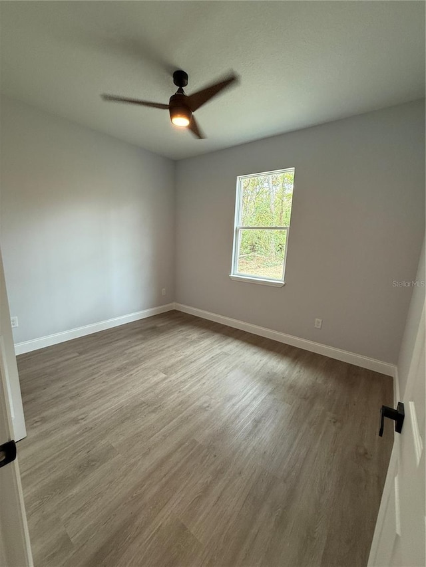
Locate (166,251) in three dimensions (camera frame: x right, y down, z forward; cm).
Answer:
(-86, -58, 417)

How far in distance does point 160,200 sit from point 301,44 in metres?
2.78

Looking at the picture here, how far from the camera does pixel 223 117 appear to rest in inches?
98.6

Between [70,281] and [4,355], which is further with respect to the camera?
[70,281]

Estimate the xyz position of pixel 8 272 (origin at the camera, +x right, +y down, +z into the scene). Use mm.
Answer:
(-2255, -117, 2516)

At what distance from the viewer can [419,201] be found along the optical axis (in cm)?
216

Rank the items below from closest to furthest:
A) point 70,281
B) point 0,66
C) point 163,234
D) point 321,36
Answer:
point 321,36
point 0,66
point 70,281
point 163,234

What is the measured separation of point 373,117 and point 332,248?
1333mm

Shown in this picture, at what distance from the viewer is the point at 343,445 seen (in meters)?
1.61

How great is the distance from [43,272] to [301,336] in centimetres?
335

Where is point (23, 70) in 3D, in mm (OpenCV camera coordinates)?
(-1567, -1768, 1890)

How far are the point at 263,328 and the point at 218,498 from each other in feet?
7.45

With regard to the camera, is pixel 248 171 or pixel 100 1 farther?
pixel 248 171

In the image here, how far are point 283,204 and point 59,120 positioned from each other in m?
2.88

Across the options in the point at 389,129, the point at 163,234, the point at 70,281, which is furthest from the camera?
the point at 163,234

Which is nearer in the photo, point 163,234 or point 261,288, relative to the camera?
point 261,288

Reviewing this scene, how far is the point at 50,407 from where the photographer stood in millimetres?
1880

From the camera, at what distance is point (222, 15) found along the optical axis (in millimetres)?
1395

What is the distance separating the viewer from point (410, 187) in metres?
2.19

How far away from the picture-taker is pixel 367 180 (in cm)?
239

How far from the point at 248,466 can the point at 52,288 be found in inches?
113

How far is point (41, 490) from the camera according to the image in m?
1.26

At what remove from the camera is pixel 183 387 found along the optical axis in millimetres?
2170
